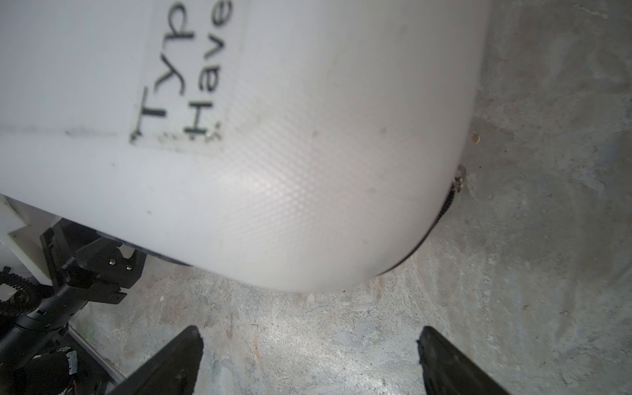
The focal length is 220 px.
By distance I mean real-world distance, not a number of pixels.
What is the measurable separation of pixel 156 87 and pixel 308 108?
1.67 inches

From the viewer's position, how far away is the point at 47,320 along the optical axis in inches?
9.50

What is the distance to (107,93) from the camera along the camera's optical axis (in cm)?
6.6

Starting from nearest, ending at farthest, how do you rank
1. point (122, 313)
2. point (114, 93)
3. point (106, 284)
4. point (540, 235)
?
1. point (114, 93)
2. point (540, 235)
3. point (106, 284)
4. point (122, 313)

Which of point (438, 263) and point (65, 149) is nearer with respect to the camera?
point (65, 149)

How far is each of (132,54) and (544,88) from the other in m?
0.298

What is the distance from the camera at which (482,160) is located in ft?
0.676

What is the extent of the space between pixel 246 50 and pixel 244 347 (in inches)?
11.92

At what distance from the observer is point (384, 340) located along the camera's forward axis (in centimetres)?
21.7

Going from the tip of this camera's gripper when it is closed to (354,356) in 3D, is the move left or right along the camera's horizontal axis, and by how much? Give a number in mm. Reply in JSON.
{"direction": "right", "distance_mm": 52}

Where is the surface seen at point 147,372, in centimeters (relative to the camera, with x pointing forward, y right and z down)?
(6.8, -4.8, 4.6)

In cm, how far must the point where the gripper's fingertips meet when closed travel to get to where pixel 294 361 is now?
18.8

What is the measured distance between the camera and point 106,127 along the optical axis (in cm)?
6.7

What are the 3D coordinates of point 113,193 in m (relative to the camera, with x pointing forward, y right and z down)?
(0.073, -0.063, -0.006)

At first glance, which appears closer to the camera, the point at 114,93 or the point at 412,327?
the point at 114,93

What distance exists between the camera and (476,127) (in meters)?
0.211

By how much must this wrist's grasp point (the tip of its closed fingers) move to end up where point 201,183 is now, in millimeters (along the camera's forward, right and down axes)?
(-38, -25, -57)

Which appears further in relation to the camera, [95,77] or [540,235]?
[540,235]

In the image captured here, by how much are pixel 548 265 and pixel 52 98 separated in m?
0.312

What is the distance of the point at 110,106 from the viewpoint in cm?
6.6

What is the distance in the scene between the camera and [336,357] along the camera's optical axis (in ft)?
0.764

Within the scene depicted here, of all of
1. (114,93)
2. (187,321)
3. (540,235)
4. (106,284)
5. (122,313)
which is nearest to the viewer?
(114,93)

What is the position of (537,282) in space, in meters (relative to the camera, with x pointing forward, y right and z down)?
(0.180, 0.190, 0.053)

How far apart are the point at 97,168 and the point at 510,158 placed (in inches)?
11.13

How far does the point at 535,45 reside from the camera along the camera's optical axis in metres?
0.202

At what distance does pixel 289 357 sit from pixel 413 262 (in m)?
0.168

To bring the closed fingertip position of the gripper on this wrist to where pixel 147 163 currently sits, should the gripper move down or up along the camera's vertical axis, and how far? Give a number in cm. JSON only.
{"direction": "up", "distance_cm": 6.3}
